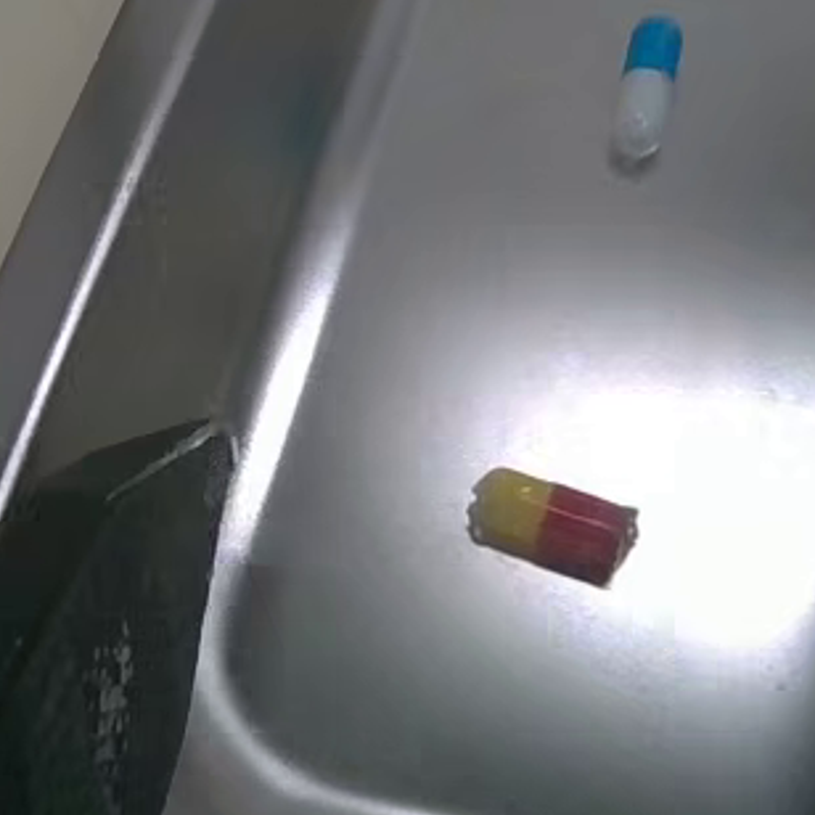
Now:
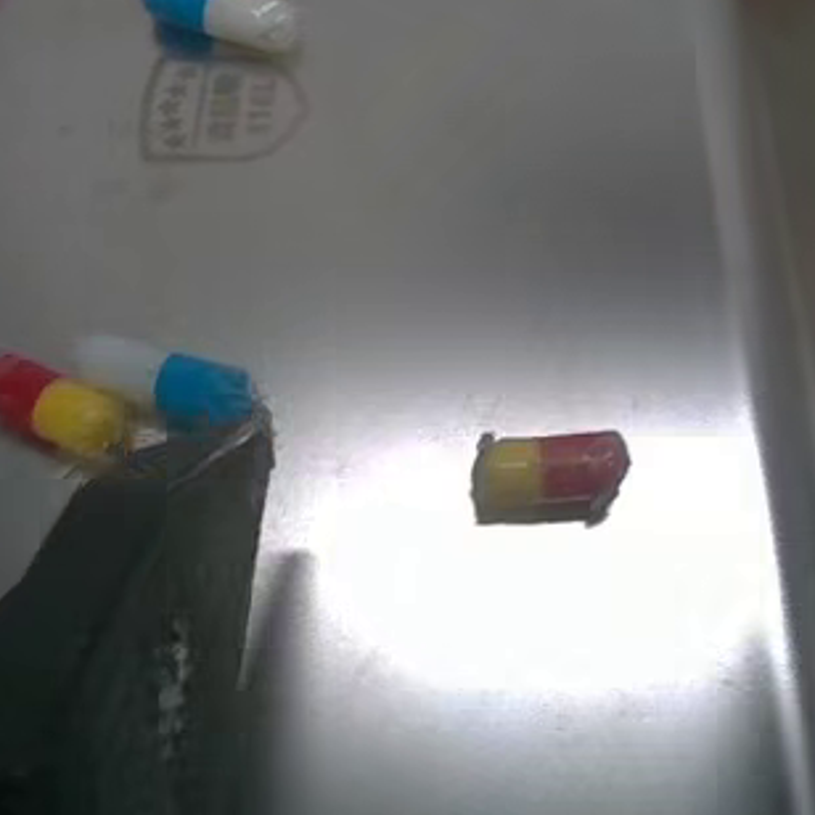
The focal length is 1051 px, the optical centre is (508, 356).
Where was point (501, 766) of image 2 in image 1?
out of view
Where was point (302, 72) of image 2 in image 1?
out of view
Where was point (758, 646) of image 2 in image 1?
out of view
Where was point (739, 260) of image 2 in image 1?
out of view
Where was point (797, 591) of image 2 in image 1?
out of view
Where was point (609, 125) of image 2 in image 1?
out of view
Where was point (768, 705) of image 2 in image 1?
out of view
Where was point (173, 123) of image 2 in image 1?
out of view
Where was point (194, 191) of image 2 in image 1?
out of view
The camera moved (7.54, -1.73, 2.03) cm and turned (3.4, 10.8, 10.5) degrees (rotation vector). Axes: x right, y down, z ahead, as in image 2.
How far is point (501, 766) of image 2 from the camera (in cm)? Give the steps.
Same point in image 1: out of view, so can't triangulate
Estimated depth ≈ 11.3 cm
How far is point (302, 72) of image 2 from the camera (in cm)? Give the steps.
Same point in image 1: out of view, so can't triangulate
Estimated depth ≈ 16.1 cm
